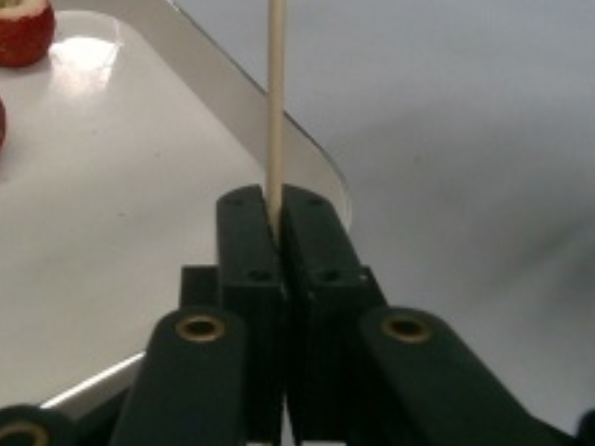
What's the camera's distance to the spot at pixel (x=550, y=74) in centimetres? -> 31.5cm
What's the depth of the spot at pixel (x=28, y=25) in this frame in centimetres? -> 17.4cm
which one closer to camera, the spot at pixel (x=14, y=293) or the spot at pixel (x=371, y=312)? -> the spot at pixel (x=371, y=312)
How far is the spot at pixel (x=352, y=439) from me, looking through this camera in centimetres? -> 7.7cm
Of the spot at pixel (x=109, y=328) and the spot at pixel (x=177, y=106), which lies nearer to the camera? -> the spot at pixel (x=109, y=328)
